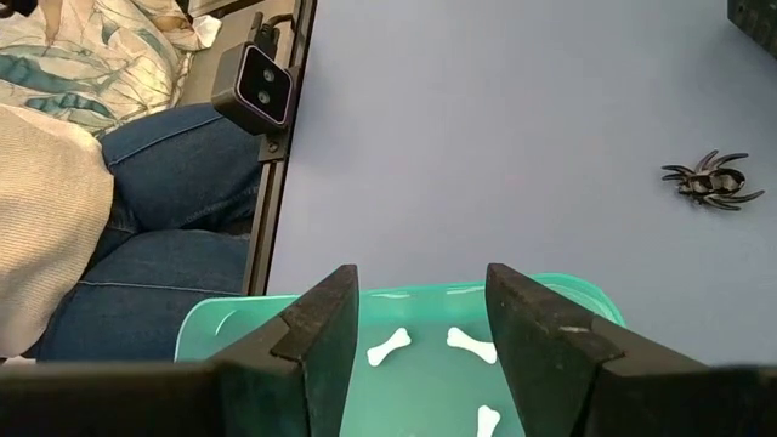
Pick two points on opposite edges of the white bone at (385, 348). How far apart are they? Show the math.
Real size ~ 2.6 cm
Endpoints: (368, 360), (407, 334)
Apparent size = sqrt((407 - 368)**2 + (360 - 334)**2) = 47 px
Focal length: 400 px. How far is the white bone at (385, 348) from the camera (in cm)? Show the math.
Depth = focal length * real size / apparent size = 400 * 2.6 / 47 = 22.1 cm
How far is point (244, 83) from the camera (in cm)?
25.2
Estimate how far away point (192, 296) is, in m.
0.391
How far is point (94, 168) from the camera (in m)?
0.441
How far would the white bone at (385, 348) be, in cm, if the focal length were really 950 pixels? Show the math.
Depth = focal length * real size / apparent size = 950 * 2.6 / 47 = 52.6 cm
